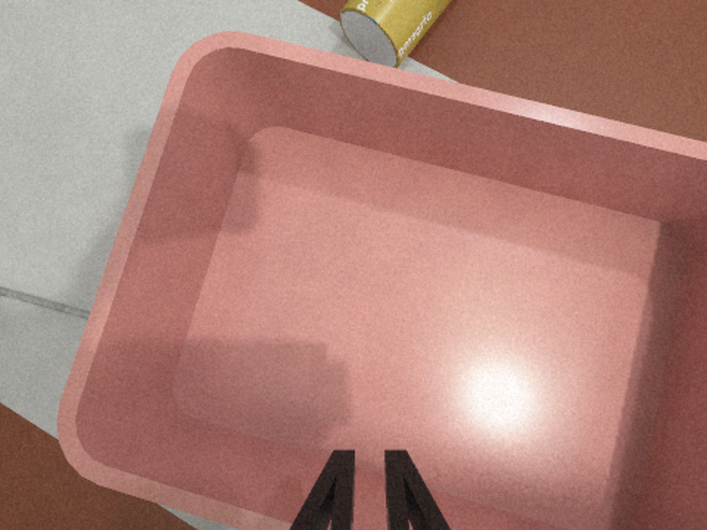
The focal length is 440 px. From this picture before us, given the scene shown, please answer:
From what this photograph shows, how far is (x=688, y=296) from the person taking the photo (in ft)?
0.572

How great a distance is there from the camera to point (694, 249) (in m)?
0.177

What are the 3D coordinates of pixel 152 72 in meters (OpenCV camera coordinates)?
(-0.096, -0.092, 0.212)

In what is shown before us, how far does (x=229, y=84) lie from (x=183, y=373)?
12.0cm

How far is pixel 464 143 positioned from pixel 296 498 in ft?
0.449

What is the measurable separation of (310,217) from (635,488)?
17.6 cm

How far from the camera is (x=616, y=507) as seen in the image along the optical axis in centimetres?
17.3

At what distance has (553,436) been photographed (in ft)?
0.582

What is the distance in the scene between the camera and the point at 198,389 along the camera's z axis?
0.190 metres

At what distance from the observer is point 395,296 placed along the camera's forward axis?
7.43 inches

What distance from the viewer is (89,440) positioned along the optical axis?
135mm

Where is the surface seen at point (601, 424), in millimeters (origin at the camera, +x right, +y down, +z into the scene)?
(103, 66, 177)

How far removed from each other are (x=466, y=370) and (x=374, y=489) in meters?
0.059

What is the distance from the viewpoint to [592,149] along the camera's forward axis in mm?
141
